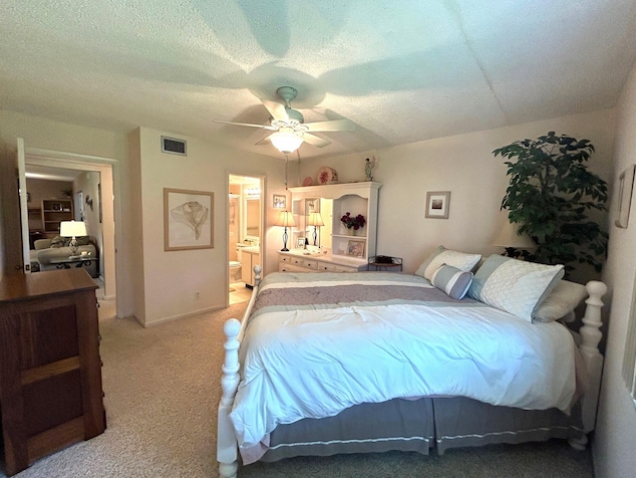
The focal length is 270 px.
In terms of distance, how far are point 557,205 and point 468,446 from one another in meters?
1.95

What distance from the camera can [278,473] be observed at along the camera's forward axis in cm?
153

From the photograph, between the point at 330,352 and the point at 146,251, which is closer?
the point at 330,352

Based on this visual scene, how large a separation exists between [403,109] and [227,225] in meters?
2.81

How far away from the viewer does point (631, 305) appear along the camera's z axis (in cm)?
117

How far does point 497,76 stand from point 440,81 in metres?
0.35

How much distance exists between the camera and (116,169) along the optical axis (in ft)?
11.3

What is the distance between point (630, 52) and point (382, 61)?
1.38 metres

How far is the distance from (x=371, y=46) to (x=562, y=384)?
7.32 ft

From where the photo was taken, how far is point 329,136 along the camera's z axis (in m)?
3.27

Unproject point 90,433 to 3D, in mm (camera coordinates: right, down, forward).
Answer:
(-1486, 1269, 1762)

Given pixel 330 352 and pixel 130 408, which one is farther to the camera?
pixel 130 408

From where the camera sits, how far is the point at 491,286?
6.65 ft

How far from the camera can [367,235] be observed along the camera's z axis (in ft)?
12.5

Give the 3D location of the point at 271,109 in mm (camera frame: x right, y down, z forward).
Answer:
(-323, -892, 1871)

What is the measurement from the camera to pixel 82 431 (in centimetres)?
174

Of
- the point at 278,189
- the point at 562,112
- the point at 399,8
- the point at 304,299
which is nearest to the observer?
the point at 399,8

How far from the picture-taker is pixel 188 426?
187cm

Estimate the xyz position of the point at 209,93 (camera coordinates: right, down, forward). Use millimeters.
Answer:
(-876, -1165, 2170)

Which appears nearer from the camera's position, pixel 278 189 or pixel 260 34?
pixel 260 34

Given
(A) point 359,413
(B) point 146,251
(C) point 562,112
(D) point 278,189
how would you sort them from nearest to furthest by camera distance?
(A) point 359,413, (C) point 562,112, (B) point 146,251, (D) point 278,189

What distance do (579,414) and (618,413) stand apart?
0.46 m

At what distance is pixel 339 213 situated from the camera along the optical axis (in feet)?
14.2
